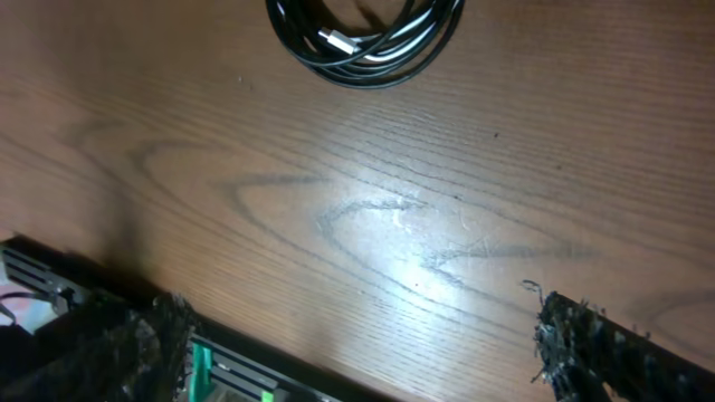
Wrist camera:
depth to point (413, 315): 30cm
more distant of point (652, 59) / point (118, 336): point (652, 59)
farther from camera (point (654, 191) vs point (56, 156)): point (56, 156)
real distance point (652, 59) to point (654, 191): 8cm
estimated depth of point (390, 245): 29cm
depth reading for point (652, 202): 22cm
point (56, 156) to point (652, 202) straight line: 55cm
